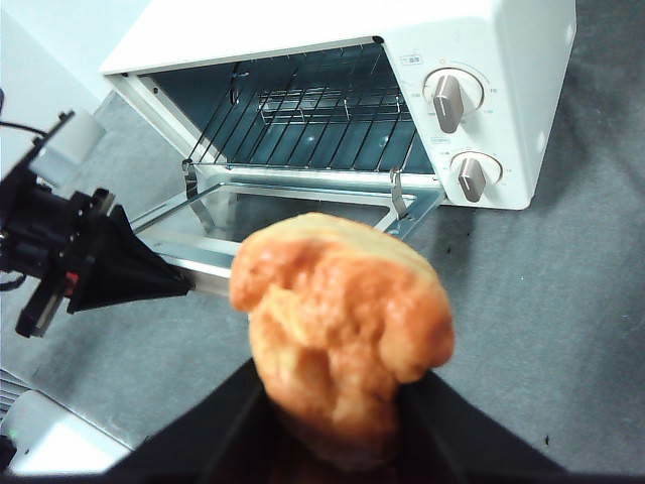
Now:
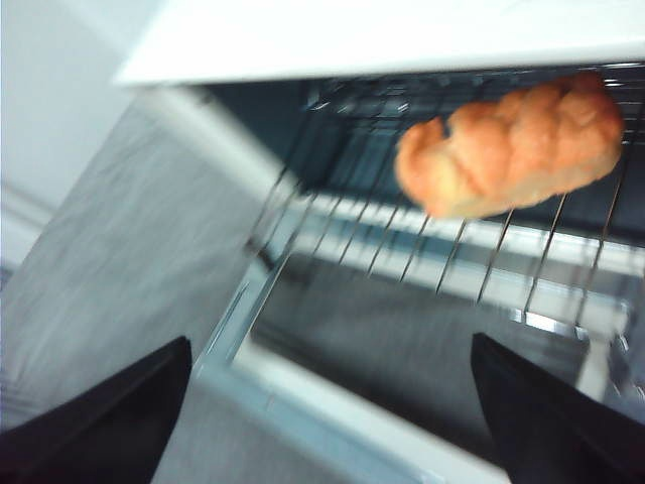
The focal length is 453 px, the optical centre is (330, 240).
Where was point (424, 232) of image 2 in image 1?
[311, 183]
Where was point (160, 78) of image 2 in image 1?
[126, 69]
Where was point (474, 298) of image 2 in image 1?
hidden
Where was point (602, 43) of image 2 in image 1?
[338, 35]
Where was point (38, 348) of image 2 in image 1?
[6, 313]
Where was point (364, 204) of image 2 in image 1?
[271, 167]
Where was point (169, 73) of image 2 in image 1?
[132, 65]
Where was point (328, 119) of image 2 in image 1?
[248, 113]
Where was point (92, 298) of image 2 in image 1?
hidden
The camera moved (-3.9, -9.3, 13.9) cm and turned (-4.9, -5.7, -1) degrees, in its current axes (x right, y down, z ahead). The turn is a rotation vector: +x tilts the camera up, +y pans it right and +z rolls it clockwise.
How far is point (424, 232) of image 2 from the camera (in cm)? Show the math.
In image 1: (311, 183)
Lens distortion: small
With the camera's turn undone = (311, 183) rotated by (4.9, 5.7, 1) degrees = (358, 143)
Disparity in y = 143 - 232 = -89 px
Pixels from centre = 143 - 240 = -97 px
Depth = (focal length × move down - pixels from centre × move ahead) / disparity = (453 × (-9.3) - (-97) × 13.9) / (-89) = (-4212.9 - (-1348.3)) / (-89) = -2864.6 / (-89) = 32.2 cm
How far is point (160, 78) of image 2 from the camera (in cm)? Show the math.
In image 1: (126, 69)
Lens distortion: small
With the camera's turn undone = (126, 69) rotated by (4.9, 5.7, 1) degrees = (175, 28)
Disparity in y = 28 - 78 = -50 px
Pixels from centre = 28 - 240 = -212 px
Depth = (focal length × move down - pixels from centre × move ahead) / disparity = (453 × (-9.3) - (-212) × 13.9) / (-50) = (-4212.9 - (-2946.8)) / (-50) = -1266.1 / (-50) = 25.3 cm
